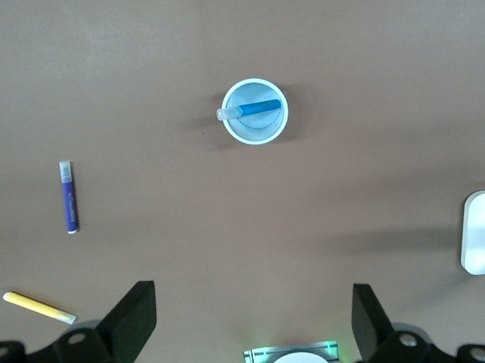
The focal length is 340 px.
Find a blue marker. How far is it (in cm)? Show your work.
Location: (67, 189)
Edges: (64, 161), (73, 233)
Apparent size = sqrt((73 - 64)^2 + (233 - 161)^2) = 73 px
True size: about 13.1 cm
Depth = focal length * true size / apparent size = 340 * 13.1 / 73 = 61.0 cm
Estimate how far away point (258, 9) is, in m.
0.505
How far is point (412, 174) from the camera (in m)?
0.588
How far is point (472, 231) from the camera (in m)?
0.609
